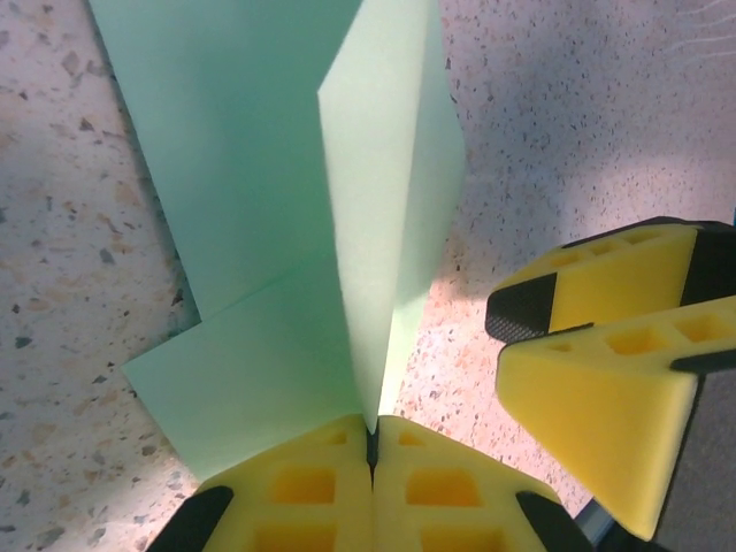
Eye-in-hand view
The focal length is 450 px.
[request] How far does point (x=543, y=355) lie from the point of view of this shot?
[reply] About 9.5 cm.
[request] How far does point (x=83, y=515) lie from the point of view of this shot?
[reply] About 8.5 cm.
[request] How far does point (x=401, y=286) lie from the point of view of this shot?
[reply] About 13.5 cm.
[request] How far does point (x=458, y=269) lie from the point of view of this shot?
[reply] About 15.4 cm.
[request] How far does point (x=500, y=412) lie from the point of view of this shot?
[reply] About 18.8 cm.
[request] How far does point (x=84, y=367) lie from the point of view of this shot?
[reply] About 8.2 cm.
